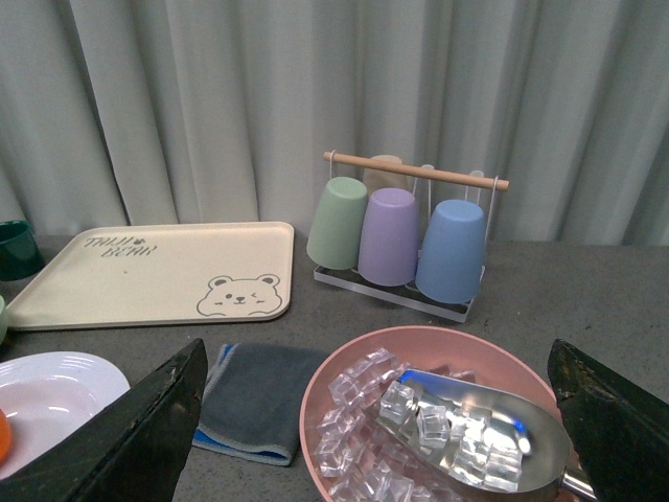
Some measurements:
Is the scoop @ (537,475) leftward or rightward of the gripper?
Options: left | right
=> right
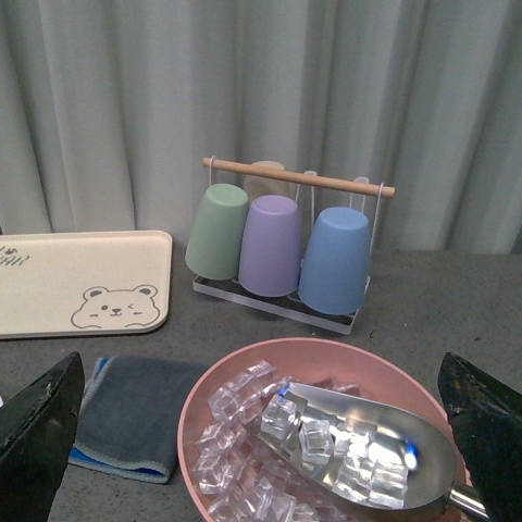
Is the scoop @ (404,434) leftward or rightward of the gripper?
Options: left | right
=> right
